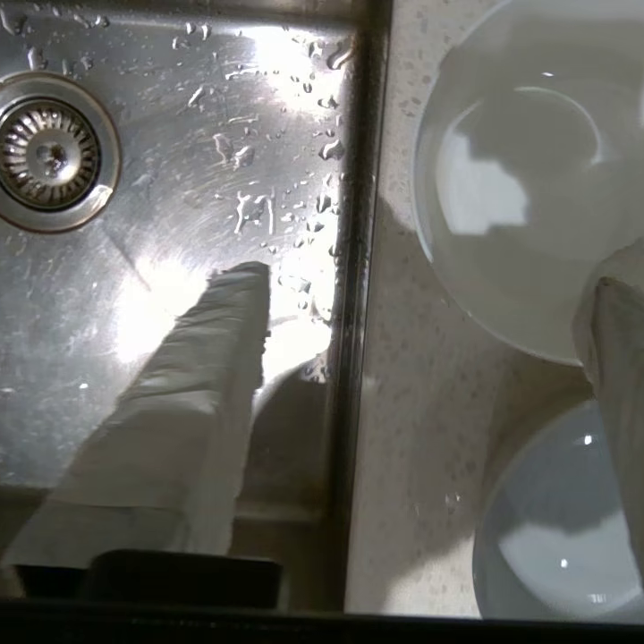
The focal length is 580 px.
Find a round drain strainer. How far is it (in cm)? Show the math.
Position in the image: (41, 141)
Endpoints: (42, 72), (42, 231)
Size in pixels = 231 - 72 = 159 px
Real size ≈ 12.1 cm
Distance from the camera = focal length · real size / size in pixels = 580 · 12.1 / 159 = 44.1 cm
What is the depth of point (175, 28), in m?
0.44
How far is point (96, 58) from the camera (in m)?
0.44
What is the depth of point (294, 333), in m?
0.45
